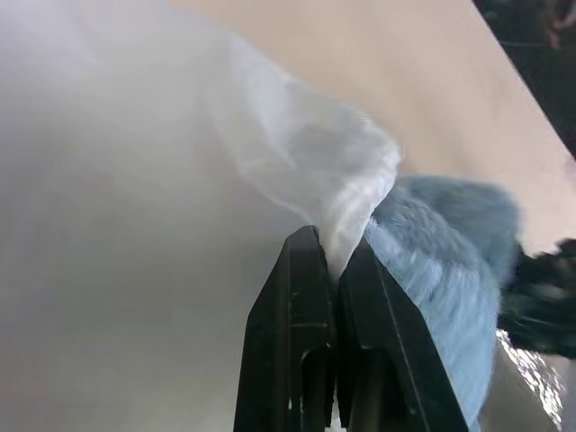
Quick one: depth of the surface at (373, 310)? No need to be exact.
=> 6 cm
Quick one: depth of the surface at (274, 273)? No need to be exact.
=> 7 cm
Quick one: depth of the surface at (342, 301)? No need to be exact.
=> 6 cm
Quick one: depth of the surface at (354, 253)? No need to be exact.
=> 7 cm
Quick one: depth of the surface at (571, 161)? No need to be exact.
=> 49 cm
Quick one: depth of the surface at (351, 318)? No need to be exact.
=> 6 cm
